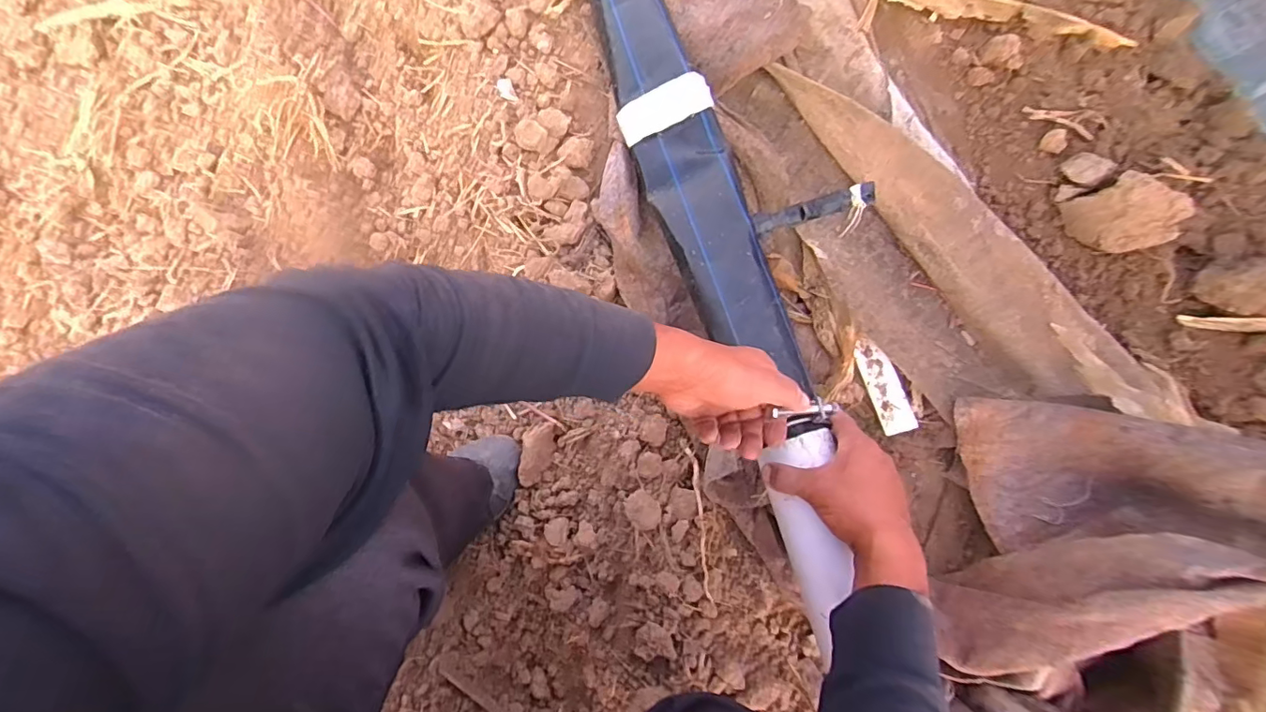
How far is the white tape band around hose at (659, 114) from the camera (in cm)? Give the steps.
Opposite edges: (619, 129), (708, 85)
Real size: about 12.2 cm
Size in the image = sqrt((708 - 619)^2 + (129 - 85)^2) = 99 px
Focal length: about 540 px
Distance = focal length * real size / size in the image = 540 * 12.2 / 99 = 66.5 cm
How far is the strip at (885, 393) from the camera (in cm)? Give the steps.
Opposite edges: (864, 338), (904, 433)
Real size: about 12.2 cm
Size in the image = sqrt((904 - 864)^2 + (433 - 338)^2) = 103 px
Distance = focal length * real size / size in the image = 540 * 12.2 / 103 = 64.0 cm
